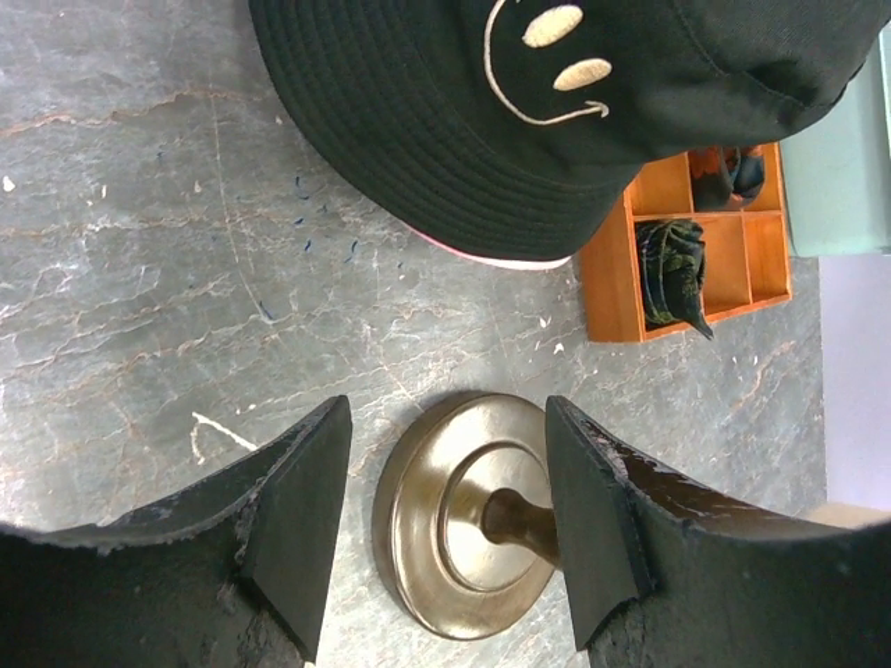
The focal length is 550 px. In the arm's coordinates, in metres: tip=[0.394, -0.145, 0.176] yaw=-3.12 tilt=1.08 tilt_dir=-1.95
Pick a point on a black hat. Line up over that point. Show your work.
Black hat: pixel (496, 121)
Where the gripper would land: (265, 388)
Offset right in the picture ≈ 0.039 m
Offset up in the picture ≈ 0.099 m
Picture right, in the arm's axes = (cos(yaw), sin(yaw)) = (cos(-3.12), sin(-3.12)) = (-1.000, -0.022)
Picture up, in the arm's axes = (-sin(yaw), cos(yaw)) = (0.022, -1.000)
Move = offset right × picture right + offset up × picture up = 0.039 × (-1.000, -0.022) + 0.099 × (0.022, -1.000) = (-0.037, -0.100) m
Goal = tip + move = (0.394, -0.145) + (-0.037, -0.100) = (0.357, -0.245) m
Distance to move = √((-0.037)² + (-0.100)²) = 0.107 m
Lined up before moving (within 0.02 m)? 0.107 ≥ 0.02, so no
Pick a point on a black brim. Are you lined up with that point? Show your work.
Black brim: pixel (344, 63)
Where the gripper would land: (265, 388)
Offset right in the picture ≈ -0.006 m (measured parallel to the ground, though from here the point appears right of the landing spot)
Offset up in the picture ≈ 0.121 m
Picture right, in the arm's axes = (cos(yaw), sin(yaw)) = (cos(-3.12), sin(-3.12)) = (-1.000, -0.022)
Picture up, in the arm's axes = (-sin(yaw), cos(yaw)) = (0.022, -1.000)
Move = offset right × picture right + offset up × picture up = -0.006 × (-1.000, -0.022) + 0.121 × (0.022, -1.000) = (0.009, -0.121) m
Goal = tip + move = (0.394, -0.145) + (0.009, -0.121) = (0.403, -0.266) m
Distance to move = √(0.009² + (-0.121)²) = 0.121 m
Lined up (within 0.02 m)? 0.121 ≥ 0.02, so no
